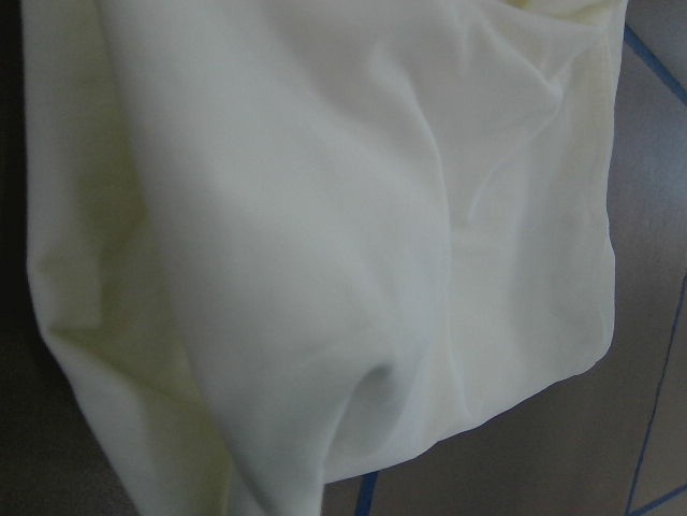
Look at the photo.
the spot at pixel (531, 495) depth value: 36cm.
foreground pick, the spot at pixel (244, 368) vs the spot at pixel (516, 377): The spot at pixel (244, 368).
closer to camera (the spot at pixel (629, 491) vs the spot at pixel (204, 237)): The spot at pixel (204, 237).
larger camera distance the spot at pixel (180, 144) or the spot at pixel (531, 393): The spot at pixel (531, 393).
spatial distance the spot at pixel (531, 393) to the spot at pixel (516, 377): 2cm.
